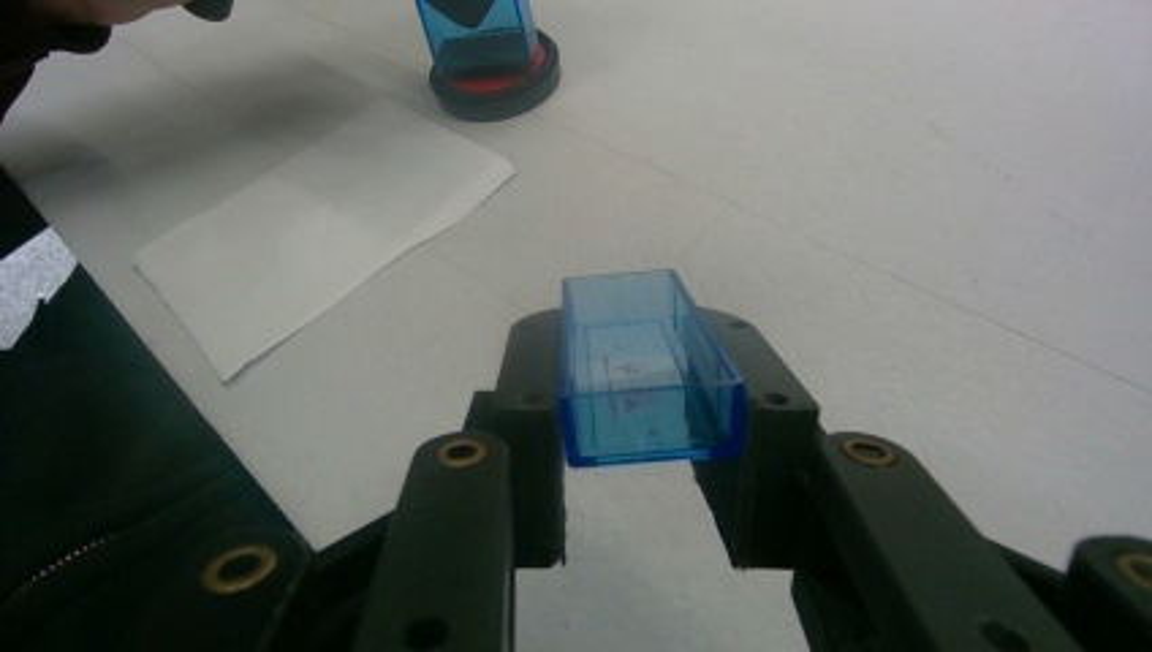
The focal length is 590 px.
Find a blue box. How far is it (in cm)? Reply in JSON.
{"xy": [476, 31], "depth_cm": 27.7}
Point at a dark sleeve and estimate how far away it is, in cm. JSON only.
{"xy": [31, 36], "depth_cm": 27.6}
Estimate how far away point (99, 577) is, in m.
0.20
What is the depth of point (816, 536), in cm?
7.1
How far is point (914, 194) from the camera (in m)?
0.23
